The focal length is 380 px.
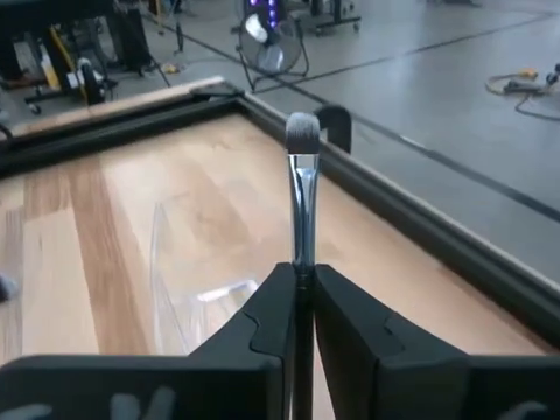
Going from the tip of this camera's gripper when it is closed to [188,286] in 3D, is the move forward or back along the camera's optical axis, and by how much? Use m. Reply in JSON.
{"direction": "forward", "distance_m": 0.154}

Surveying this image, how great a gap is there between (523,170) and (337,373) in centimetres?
214.4

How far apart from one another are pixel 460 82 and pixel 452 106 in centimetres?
47.5

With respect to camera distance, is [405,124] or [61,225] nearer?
[61,225]

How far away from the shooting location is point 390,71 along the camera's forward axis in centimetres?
311.9

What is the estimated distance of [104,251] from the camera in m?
0.298

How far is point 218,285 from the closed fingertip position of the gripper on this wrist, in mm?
164

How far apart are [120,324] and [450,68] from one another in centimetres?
340.8

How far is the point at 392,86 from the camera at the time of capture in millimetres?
2855

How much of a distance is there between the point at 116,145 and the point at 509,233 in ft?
5.082

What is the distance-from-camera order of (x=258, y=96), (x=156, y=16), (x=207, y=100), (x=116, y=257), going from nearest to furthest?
(x=116, y=257) < (x=207, y=100) < (x=258, y=96) < (x=156, y=16)

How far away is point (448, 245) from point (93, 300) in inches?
9.69

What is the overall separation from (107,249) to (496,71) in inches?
130.35

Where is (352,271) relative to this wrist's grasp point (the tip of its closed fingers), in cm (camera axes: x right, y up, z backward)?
(4.4, -2.3, -15.7)

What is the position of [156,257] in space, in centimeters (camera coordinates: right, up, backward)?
(-9.5, -3.6, -28.8)

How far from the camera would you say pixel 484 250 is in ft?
0.827

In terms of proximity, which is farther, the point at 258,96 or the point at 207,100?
the point at 258,96

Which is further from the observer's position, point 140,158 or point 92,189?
point 140,158

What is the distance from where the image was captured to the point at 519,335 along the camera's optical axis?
8.63 inches

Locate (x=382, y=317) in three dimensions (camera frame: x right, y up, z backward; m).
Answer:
(0.019, -0.020, -0.072)

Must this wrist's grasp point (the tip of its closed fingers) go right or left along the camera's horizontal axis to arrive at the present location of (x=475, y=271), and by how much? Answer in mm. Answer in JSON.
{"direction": "right", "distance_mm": 118}

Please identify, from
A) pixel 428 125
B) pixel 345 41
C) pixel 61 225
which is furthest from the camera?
pixel 345 41

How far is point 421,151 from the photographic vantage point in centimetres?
209.9

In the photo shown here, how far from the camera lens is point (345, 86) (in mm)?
2915

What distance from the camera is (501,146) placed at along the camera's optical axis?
6.781 ft

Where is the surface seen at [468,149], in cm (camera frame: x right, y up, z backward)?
(100.5, 32.1, -206.3)

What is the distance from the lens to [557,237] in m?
1.488
